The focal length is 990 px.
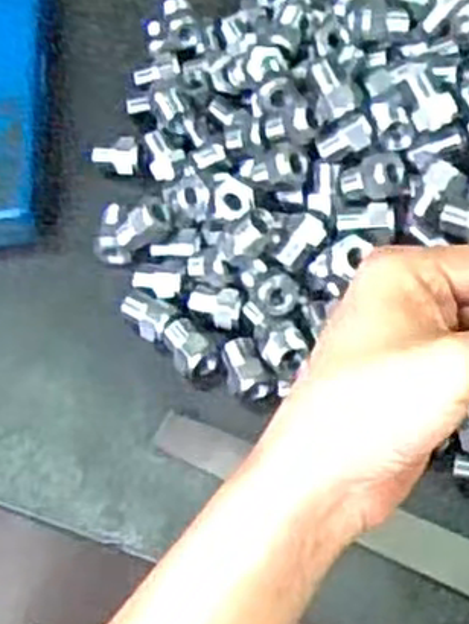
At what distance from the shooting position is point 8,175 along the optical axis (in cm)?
58.6

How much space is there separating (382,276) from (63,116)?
35.1 centimetres

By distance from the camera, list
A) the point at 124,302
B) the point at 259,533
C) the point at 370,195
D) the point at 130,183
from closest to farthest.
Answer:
the point at 259,533 → the point at 370,195 → the point at 124,302 → the point at 130,183

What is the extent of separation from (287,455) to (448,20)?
11.73 inches

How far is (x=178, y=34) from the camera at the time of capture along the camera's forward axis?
24.40 inches

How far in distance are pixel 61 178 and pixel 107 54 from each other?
0.114 meters

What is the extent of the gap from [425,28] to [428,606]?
0.963 feet

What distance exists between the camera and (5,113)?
1.985ft

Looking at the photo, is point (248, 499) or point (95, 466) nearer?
point (248, 499)

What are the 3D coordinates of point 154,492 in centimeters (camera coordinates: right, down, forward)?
(-3.9, 8.9, 49.2)

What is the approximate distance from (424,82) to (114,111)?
0.218 meters

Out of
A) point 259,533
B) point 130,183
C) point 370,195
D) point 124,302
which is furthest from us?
point 130,183

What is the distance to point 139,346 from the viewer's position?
20.55 inches

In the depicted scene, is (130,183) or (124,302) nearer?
(124,302)

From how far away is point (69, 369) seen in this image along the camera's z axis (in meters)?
0.530

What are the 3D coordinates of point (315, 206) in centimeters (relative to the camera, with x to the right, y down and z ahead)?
(4.2, -5.4, 51.0)

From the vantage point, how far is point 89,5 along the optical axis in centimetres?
69.0

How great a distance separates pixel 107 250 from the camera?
0.556 m

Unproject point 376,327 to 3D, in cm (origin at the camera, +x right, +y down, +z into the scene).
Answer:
(4.5, 0.5, 31.1)

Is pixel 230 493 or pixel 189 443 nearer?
pixel 230 493

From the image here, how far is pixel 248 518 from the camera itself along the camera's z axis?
0.993 ft

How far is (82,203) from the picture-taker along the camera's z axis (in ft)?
1.901

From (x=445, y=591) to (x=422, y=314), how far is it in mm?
177
